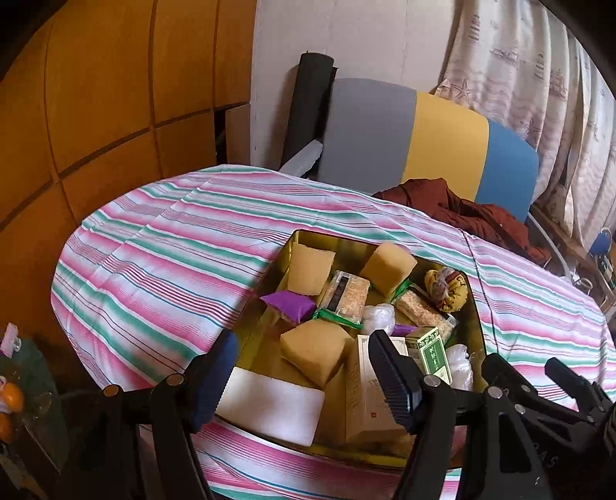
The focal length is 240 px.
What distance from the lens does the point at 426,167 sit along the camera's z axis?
0.856m

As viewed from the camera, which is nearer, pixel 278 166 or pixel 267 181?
pixel 267 181

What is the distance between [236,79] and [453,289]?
1.280m

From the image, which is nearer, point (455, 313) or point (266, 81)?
point (455, 313)

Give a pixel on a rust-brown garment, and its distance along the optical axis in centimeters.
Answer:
(462, 215), 60.4 centimeters

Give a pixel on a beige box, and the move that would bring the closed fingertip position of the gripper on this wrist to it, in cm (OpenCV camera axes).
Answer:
(364, 399), offset (4.9, 6.8, 3.1)

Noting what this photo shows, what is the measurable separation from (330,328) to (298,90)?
3.769 feet

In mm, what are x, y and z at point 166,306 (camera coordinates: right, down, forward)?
(-184, 50, 280)

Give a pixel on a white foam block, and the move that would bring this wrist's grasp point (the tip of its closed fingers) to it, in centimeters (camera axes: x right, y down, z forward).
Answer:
(271, 403), offset (-2.8, 8.7, 5.8)

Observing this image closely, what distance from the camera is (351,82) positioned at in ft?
2.602

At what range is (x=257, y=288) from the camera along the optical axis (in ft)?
0.841

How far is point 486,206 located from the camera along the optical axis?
579 mm

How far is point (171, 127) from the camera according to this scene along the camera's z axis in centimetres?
64.5

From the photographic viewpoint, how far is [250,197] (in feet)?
1.666

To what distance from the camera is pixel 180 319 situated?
0.884 feet

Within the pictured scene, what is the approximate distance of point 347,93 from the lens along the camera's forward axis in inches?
32.08

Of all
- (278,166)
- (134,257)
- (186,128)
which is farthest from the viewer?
(278,166)

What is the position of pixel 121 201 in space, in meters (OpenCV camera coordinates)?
(-0.468, -0.175, 0.460)

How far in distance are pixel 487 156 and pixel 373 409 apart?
1153mm

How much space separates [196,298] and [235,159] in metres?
1.074

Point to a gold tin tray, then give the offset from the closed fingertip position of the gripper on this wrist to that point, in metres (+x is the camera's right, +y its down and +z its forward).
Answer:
(476,314), offset (0.223, 0.024, 0.110)

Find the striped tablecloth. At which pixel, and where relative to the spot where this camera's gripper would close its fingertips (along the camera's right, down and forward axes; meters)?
(153, 261), offset (-0.247, -0.047, 0.207)
